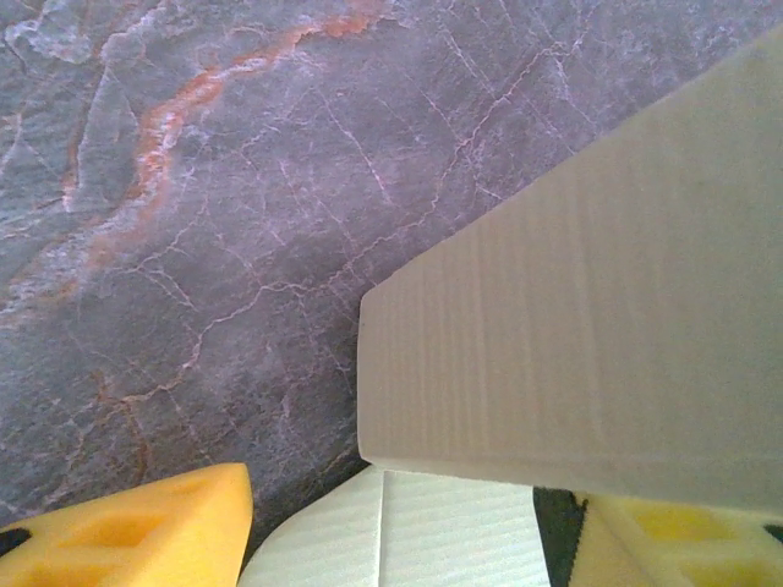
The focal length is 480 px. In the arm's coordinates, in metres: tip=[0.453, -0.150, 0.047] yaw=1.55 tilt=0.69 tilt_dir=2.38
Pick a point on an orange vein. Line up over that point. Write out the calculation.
Orange vein: pixel (207, 92)
Spot straight below the gripper: (385, 469)
Error right in the image ≈ -0.031 m
Error up in the image ≈ 0.081 m
Image right, in the arm's axes = (cos(yaw), sin(yaw)) = (cos(1.55), sin(1.55)) = (0.021, 1.000)
Image up, in the arm's axes = (-sin(yaw), cos(yaw)) = (-1.000, 0.021)
Move = error right * image right + error up * image up = -0.031 * (0.021, 1.000) + 0.081 * (-1.000, 0.021) = (-0.082, -0.029) m
Target = tip + move = (0.453, -0.150) + (-0.082, -0.029) = (0.371, -0.179) m
Distance to move = sqrt((-0.082)^2 + (-0.029)^2) = 0.087 m
Lined up before moving (within 0.02 m)? 0.087 >= 0.02, so no
